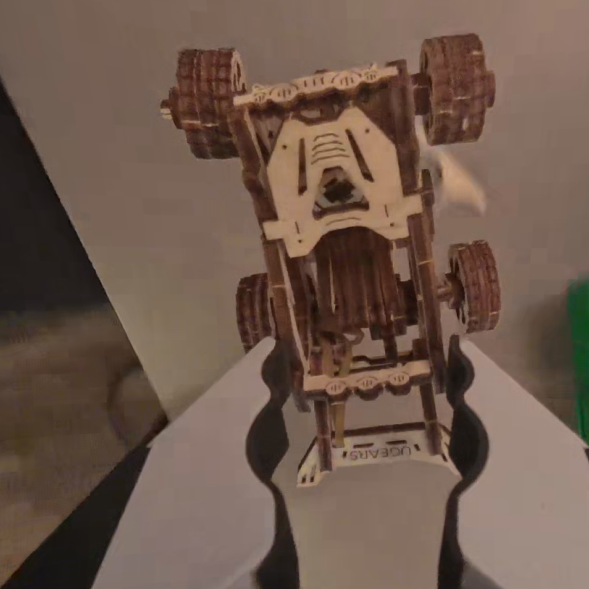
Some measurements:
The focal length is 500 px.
Checking: how far is the point at (487, 428) from my camera right now?
8.9 centimeters
Measure the point at (487, 428) to the point at (292, 313), straight line.
5.9 centimeters
Distance from camera to the point at (54, 518) minus distance to the point at (549, 270): what is it?
85.3 centimeters
Tell me if the point at (200, 478) is nearer to the camera than 13 centimeters.
Yes
depth from camera for the point at (189, 434)
9.5 centimeters
